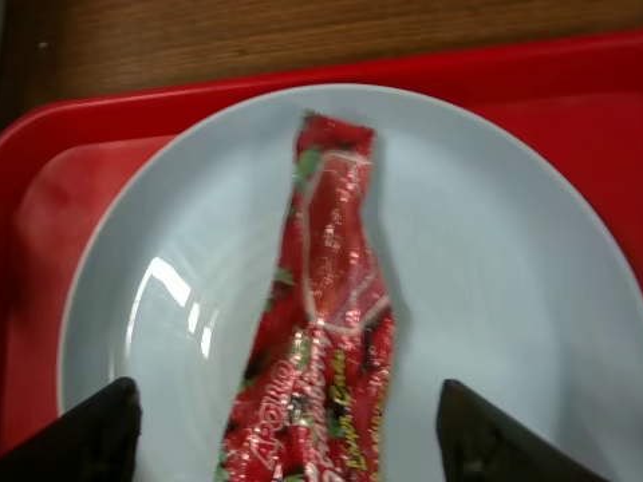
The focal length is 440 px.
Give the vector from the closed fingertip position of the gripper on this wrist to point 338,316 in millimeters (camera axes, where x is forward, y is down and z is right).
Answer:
(45, -10, 13)

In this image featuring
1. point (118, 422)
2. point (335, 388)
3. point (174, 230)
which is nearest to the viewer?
point (118, 422)

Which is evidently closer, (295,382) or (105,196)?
(295,382)

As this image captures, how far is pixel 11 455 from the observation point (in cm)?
5.7

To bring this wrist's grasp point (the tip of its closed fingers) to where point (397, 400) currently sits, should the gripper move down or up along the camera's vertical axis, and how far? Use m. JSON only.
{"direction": "down", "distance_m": 0.019}

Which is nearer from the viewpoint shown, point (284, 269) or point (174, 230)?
point (284, 269)

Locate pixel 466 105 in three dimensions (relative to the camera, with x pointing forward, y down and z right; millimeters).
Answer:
(158, -48, 51)

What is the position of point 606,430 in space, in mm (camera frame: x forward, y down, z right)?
(126, 53, 79)

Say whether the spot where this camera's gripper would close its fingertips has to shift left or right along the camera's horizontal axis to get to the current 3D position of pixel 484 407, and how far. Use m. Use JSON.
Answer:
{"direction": "right", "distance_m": 0.036}

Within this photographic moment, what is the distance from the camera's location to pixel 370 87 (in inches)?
5.62

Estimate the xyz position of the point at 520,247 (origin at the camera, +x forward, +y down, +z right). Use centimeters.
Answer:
(14.2, 0.2, 6.3)

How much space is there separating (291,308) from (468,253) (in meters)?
0.062

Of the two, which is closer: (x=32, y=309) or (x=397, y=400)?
(x=397, y=400)

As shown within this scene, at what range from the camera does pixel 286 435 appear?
13.7 centimetres

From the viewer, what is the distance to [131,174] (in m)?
0.176

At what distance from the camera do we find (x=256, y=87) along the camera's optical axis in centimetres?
15.6

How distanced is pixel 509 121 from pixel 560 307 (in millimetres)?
65

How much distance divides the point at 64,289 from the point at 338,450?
0.419ft

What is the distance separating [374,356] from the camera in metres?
0.140

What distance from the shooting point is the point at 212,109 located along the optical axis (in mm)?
164

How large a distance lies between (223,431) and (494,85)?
0.154m

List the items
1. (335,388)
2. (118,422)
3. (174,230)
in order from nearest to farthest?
(118,422) → (335,388) → (174,230)

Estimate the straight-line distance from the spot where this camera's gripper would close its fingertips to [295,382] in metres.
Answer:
0.045

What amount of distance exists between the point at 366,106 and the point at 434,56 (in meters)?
0.030

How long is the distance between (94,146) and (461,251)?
0.508ft

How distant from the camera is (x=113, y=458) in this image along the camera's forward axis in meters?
0.078

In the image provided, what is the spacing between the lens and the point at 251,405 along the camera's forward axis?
14.0 cm
